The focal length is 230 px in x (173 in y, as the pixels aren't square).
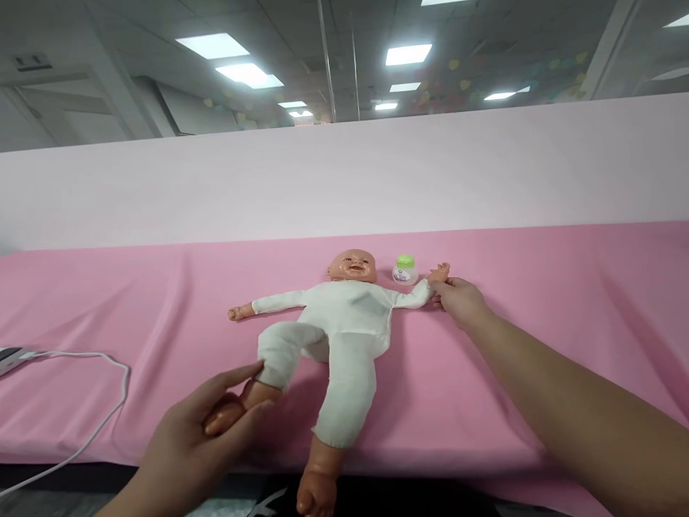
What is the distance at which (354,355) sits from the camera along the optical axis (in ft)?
0.965

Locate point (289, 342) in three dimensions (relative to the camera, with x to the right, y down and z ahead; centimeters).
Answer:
(-6.9, 14.1, 29.5)

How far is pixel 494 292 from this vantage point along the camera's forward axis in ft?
1.618

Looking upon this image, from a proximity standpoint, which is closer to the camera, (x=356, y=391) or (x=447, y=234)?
(x=356, y=391)

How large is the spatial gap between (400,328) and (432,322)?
0.203 ft

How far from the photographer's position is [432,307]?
442 mm

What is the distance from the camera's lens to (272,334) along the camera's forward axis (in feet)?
0.998

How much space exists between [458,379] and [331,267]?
0.341 m

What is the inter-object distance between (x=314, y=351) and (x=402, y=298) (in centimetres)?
20.4

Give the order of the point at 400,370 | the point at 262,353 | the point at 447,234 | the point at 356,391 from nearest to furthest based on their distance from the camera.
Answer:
1. the point at 356,391
2. the point at 262,353
3. the point at 400,370
4. the point at 447,234

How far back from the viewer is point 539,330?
0.390 meters

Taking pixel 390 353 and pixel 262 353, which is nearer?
pixel 262 353

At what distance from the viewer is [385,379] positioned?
325mm

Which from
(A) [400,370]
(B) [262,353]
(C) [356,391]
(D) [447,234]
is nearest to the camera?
(C) [356,391]

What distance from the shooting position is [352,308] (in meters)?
0.396

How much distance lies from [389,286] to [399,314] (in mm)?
129

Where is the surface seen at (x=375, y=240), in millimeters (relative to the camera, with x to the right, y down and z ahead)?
(119, -92, 854)

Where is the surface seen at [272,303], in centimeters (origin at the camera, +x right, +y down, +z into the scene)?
(-15.0, 12.4, 48.9)

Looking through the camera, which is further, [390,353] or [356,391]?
[390,353]

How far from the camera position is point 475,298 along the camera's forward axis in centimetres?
36.0

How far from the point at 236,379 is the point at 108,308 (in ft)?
1.872

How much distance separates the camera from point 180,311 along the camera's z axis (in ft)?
1.792

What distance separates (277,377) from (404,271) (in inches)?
14.08
